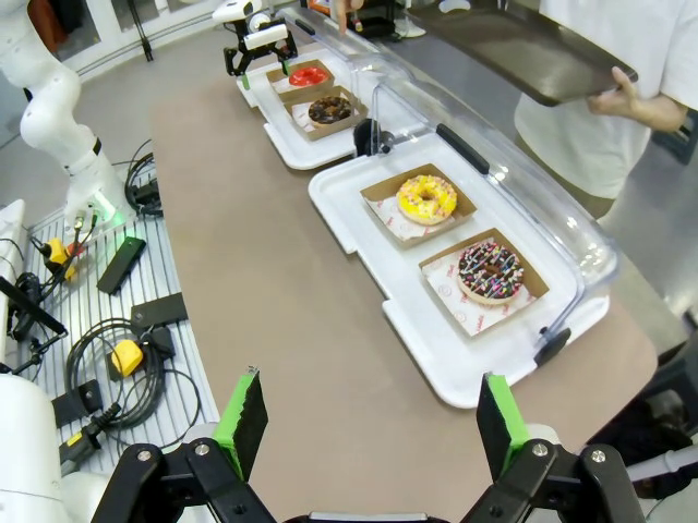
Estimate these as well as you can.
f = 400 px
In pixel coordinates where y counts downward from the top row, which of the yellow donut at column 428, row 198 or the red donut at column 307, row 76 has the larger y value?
the yellow donut
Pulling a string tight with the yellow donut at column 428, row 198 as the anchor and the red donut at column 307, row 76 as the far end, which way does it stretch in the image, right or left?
left
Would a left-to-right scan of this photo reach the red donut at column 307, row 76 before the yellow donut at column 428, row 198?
yes
